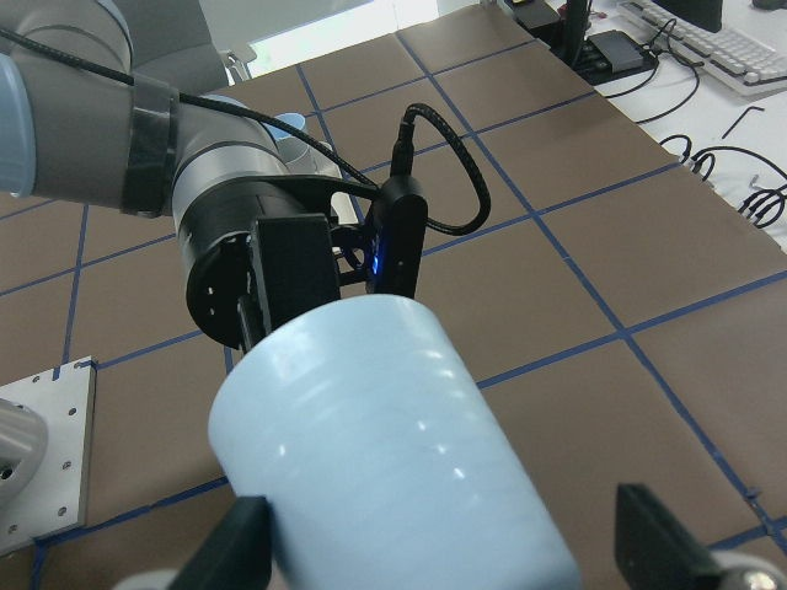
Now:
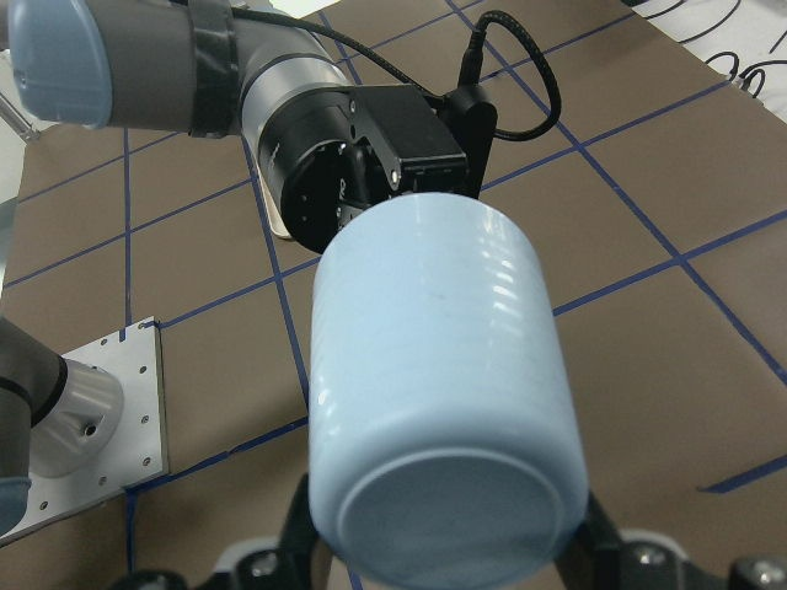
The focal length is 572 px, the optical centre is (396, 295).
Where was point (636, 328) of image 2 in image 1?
[576, 401]
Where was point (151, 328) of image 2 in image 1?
[88, 368]
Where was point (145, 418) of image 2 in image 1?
[67, 464]
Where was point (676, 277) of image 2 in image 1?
[619, 350]
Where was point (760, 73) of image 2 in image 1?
[711, 157]
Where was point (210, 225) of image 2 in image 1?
[163, 266]
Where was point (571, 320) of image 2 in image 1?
[513, 388]
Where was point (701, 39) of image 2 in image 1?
[657, 121]
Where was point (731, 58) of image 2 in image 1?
[684, 141]
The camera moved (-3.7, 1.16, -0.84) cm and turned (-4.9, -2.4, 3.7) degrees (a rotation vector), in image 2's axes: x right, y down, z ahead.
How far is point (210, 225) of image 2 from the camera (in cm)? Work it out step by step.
Same point in image 1: (163, 266)
Lens distortion: small
Corrected for the turn = (163, 266) rotated by (4.9, 2.4, -3.7) degrees = (186, 232)
Disparity in x = 186 − 210 = -24 px
Pixels from centre = 186 − 396 = -210 px
Depth = (focal length × move right − pixels from centre × move ahead) ÷ disparity = (572 × (-3.7) − (-210) × (-0.84)) ÷ (-24) = (-2116.4 − 176.4) ÷ (-24) = -2292.8 ÷ (-24) = 95.5 cm
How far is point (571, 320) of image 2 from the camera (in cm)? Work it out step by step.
Same point in image 1: (513, 388)
Lens distortion: small
Corrected for the turn = (513, 388) rotated by (4.9, 2.4, -3.7) degrees = (541, 331)
Disparity in x = 541 − 571 = -30 px
Pixels from centre = 541 − 396 = 145 px
Depth = (focal length × move right − pixels from centre × move ahead) ÷ disparity = (572 × (-3.7) − 145 × (-0.84)) ÷ (-30) = (-2116.4 − (-121.8)) ÷ (-30) = -1994.6 ÷ (-30) = 66.5 cm
